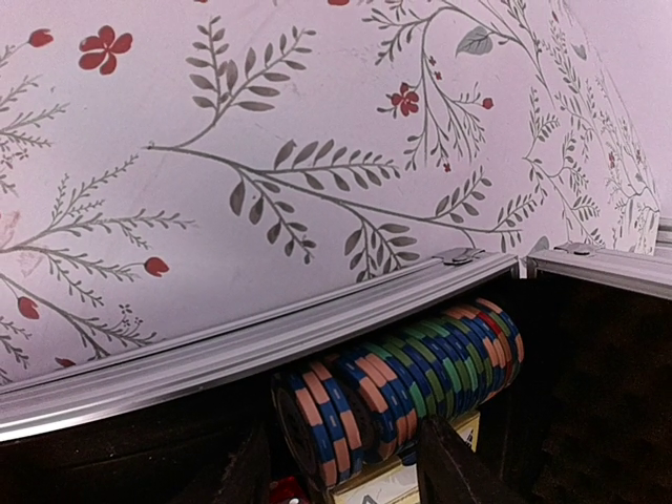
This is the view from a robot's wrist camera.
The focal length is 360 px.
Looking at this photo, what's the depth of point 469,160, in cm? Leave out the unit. 14.7
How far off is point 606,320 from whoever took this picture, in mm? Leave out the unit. 99
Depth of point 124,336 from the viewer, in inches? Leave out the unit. 3.7
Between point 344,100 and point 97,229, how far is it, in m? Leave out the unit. 0.090
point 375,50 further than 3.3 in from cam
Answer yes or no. yes
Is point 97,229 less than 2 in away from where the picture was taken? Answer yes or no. no
